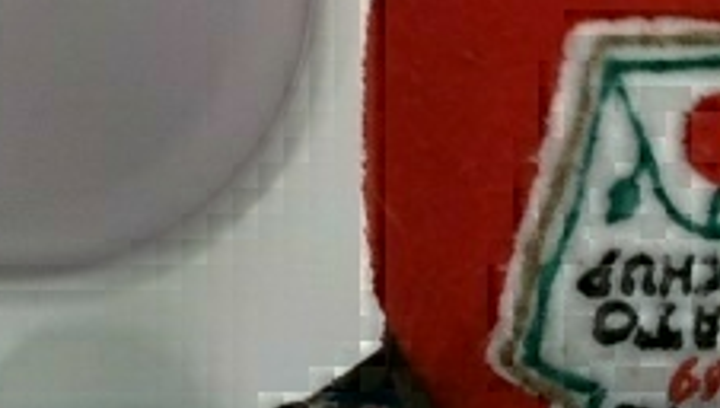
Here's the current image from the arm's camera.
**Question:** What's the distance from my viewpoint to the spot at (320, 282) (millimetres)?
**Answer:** 360 mm

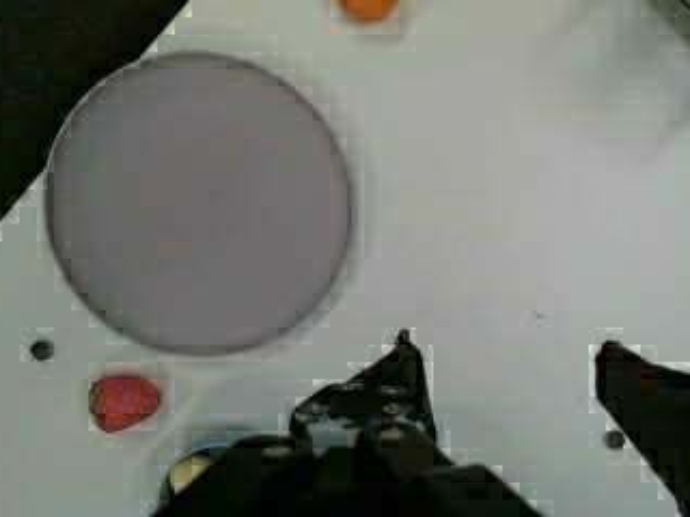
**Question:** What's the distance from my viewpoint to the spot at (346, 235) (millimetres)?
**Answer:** 516 mm

